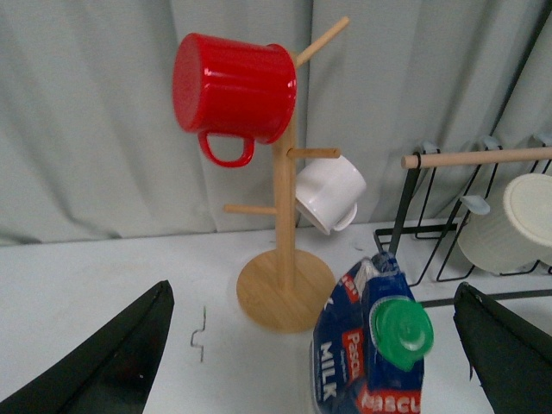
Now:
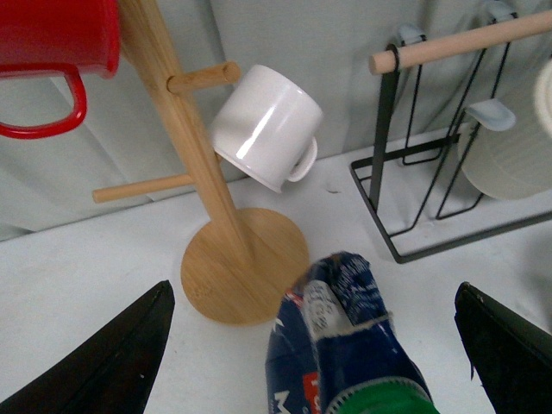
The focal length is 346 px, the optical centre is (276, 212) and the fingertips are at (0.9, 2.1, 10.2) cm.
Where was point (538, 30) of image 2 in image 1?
[519, 159]
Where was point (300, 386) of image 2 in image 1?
[340, 340]
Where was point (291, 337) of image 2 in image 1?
[337, 310]
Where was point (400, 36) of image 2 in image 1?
[423, 147]
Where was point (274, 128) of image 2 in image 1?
[335, 189]
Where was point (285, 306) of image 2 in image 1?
[337, 289]
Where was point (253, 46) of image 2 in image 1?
[326, 137]
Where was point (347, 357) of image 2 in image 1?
[381, 286]
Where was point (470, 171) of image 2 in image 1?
[462, 243]
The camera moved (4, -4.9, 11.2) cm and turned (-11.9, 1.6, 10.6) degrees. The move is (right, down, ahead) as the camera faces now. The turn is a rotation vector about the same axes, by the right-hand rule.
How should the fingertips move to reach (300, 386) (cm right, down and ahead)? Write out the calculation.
Match in image 1: (340, 340)
Lens distortion: small
Corrected for the turn = (340, 340) rotated by (11.9, -1.6, -10.6) degrees = (342, 251)
Shift in y = 251 - 386 = -135 px
Pixels from centre = 251 - 212 = 39 px
Depth = (focal length × move down - pixels from centre × move ahead) / shift = (346 × (-4.9) - 39 × 11.2) / (-135) = (-1695.4 - 436.8) / (-135) = -2132.2 / (-135) = 15.8 cm
Right of the camera = (x - centre x) × depth / focal length = (300 - 276) × 15.8 / 346 = 1.1 cm
Down from the camera = (y - centre y) × depth / focal length = (386 - 212) × 15.8 / 346 = 7.9 cm
From the fingertips = (right, down, depth) - fingertips = (1.1, 7.9, 15.8) - (0.9, 2.1, 10.2) = (0.2, 5.8, 5.6) cm
Would the fingertips close on that exact spot? no
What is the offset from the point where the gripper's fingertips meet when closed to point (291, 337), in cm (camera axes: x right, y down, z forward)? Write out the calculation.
Match in image 1: (337, 310)
Lens distortion: small
Corrected for the turn = (337, 310) rotated by (11.9, -1.6, -10.6) degrees = (335, 224)
Shift in y = 224 - 337 = -113 px
Pixels from centre = 224 - 212 = 12 px
Depth = (focal length × move down - pixels from centre × move ahead) / shift = (346 × (-4.9) - 12 × 11.2) / (-113) = (-1695.4 - 134.4) / (-113) = -1829.8 / (-113) = 16.2 cm
Right of the camera = (x - centre x) × depth / focal length = (291 - 276) × 16.2 / 346 = 0.7 cm
Down from the camera = (y - centre y) × depth / focal length = (337 - 212) × 16.2 / 346 = 5.9 cm
From the fingertips = (right, down, depth) - fingertips = (0.7, 5.9, 16.2) - (0.9, 2.1, 10.2) = (-0.2, 3.8, 6.0) cm
Would the fingertips close on that exact spot? no
